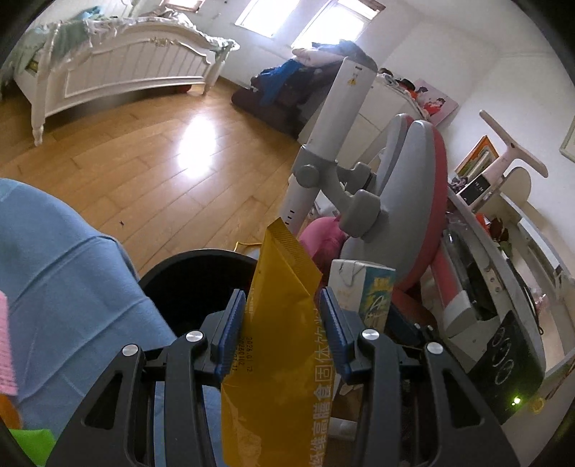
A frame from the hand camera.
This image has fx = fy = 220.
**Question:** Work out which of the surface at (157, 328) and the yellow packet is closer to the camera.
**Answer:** The yellow packet.

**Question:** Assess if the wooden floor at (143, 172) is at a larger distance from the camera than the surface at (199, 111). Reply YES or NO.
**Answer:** NO.

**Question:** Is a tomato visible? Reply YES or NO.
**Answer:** NO.

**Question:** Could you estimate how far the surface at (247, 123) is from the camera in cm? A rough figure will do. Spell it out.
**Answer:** One hundred ninety-eight centimetres.

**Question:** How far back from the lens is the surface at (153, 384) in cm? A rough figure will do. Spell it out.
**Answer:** Six centimetres.

